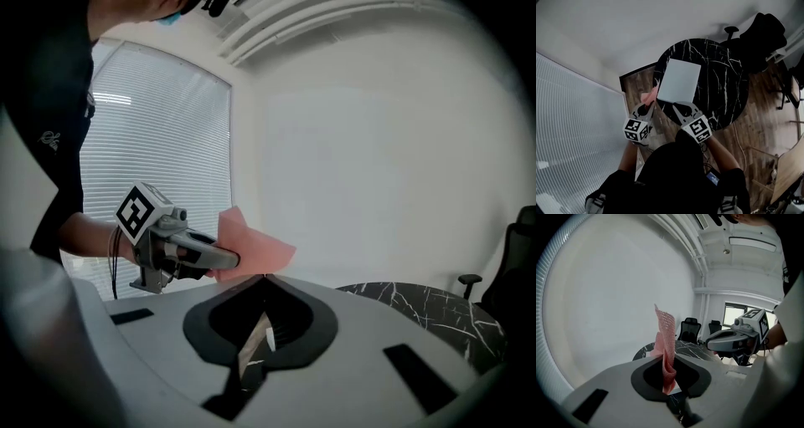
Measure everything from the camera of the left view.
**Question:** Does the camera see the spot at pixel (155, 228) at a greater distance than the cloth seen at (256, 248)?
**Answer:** no

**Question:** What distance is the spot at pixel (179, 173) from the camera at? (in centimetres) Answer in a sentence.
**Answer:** The spot at pixel (179, 173) lies at roughly 71.1 cm from the camera.

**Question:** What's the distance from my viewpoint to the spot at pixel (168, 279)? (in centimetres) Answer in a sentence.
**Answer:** The camera is separated from the spot at pixel (168, 279) by 14.6 cm.

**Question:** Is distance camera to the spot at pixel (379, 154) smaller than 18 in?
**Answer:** no

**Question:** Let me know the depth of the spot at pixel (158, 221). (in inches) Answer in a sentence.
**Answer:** The depth of the spot at pixel (158, 221) is 5.4 in.

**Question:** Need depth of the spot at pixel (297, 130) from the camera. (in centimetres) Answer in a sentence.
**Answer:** The distance from the camera to the spot at pixel (297, 130) is 90.6 cm.

